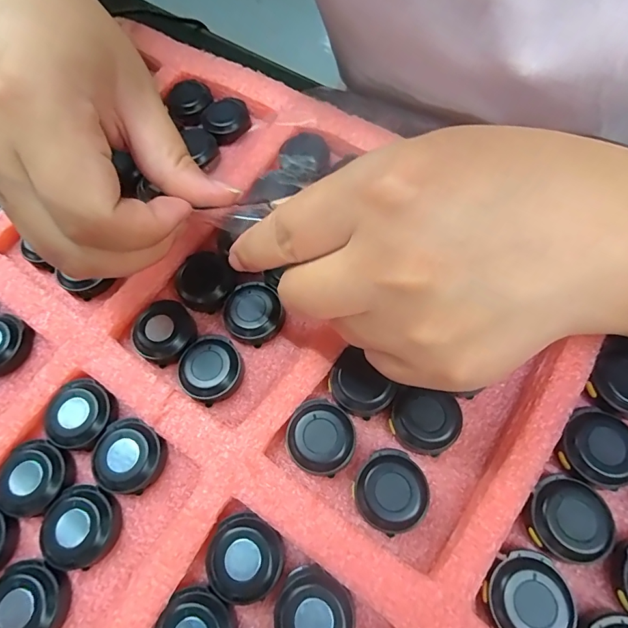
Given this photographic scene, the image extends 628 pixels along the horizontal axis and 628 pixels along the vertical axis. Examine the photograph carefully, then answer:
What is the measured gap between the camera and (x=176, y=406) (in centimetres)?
18.7

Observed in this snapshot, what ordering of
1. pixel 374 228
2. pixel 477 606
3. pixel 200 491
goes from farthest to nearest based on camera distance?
pixel 200 491, pixel 477 606, pixel 374 228

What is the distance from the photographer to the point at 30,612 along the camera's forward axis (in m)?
0.157

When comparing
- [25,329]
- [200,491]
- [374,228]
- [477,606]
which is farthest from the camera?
[25,329]

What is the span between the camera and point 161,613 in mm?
156

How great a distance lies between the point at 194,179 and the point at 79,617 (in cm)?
17.9

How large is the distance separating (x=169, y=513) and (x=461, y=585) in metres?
0.119

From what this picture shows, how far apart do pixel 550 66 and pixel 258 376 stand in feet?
0.611

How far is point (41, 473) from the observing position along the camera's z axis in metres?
0.178

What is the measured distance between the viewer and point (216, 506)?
0.169 metres

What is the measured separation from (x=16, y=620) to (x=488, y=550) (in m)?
0.178

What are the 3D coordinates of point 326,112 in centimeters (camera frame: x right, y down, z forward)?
(0.8, -12.0, 25.0)

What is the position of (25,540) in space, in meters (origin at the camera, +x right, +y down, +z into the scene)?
(-0.122, 0.096, 0.178)

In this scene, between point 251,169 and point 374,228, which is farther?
point 251,169

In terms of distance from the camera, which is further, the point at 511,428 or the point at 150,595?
the point at 511,428

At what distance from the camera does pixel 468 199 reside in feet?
0.365

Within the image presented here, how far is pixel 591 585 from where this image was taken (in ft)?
0.515

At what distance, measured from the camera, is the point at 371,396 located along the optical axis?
0.600ft

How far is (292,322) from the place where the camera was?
0.700ft

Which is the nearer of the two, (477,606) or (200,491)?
(477,606)

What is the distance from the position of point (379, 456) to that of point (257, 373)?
0.069 metres

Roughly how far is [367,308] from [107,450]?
132 millimetres

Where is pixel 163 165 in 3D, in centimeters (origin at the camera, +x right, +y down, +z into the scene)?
(-5.8, -5.8, 16.2)
